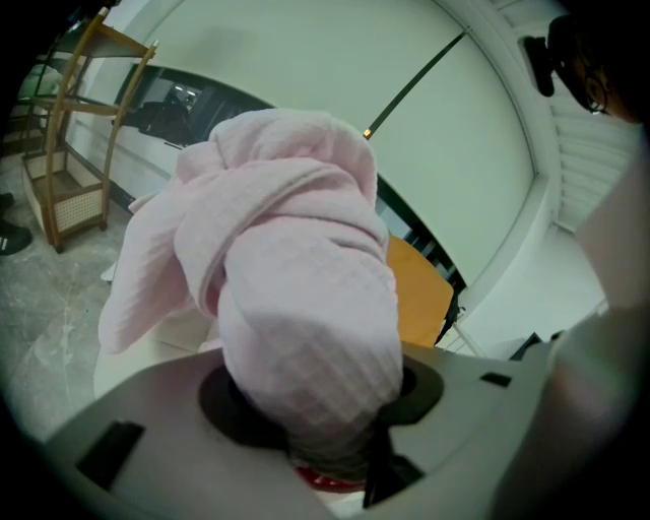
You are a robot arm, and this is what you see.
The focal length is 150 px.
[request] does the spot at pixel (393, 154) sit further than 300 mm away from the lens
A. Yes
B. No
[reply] A
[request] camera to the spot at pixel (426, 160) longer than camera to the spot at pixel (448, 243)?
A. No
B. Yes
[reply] A
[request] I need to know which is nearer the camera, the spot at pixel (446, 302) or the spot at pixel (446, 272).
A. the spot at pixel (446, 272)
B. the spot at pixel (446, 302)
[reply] B
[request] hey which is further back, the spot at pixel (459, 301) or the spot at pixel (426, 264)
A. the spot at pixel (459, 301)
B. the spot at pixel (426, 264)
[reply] A
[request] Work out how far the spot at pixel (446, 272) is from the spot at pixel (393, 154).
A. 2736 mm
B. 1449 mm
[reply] B
